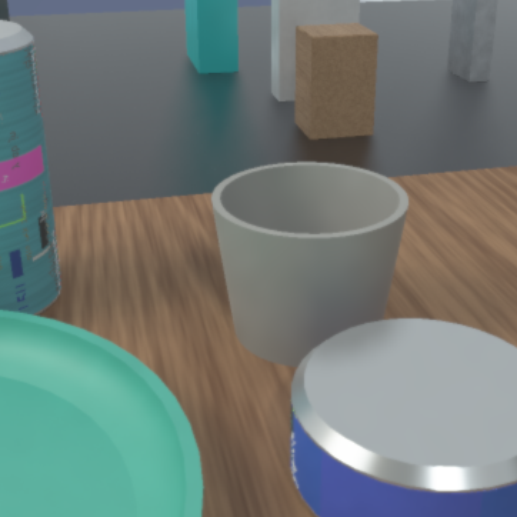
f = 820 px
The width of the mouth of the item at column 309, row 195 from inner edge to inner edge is 7.2 centimetres.
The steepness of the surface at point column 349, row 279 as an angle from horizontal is 82 deg.
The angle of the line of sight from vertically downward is 63 deg.
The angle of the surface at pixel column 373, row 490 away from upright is 0 deg.
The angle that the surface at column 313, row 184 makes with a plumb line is 7 deg.
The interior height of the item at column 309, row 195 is 5.5 centimetres.
